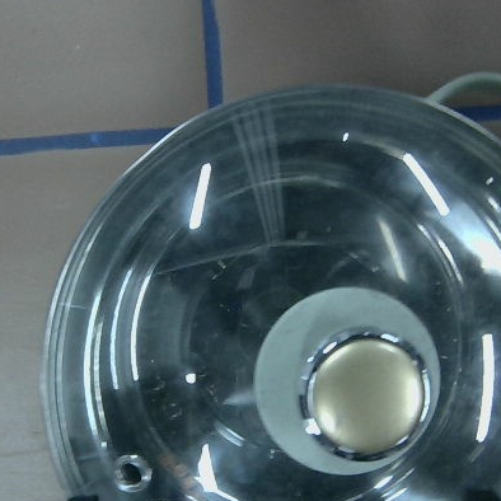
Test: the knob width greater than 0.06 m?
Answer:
No
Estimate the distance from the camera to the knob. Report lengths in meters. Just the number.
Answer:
0.192
